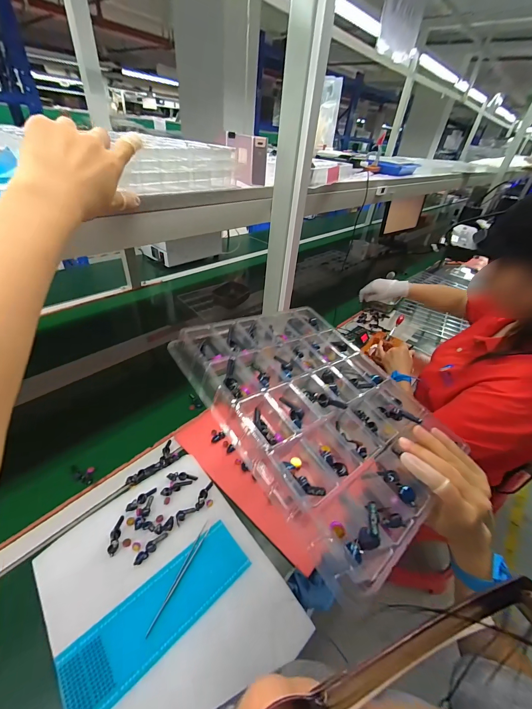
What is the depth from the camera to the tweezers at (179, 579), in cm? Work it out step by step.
Opposite edges: (208, 525), (145, 636)
Physical size parallel to the image plane ≈ 18.9 cm
Size in the image = √((208 - 145)² + (636 - 525)²) = 128 px
Focal length ≈ 280 px
Distance from the camera = focal length · physical size / size in the image = 280 · 18.9 / 128 = 41.3 cm
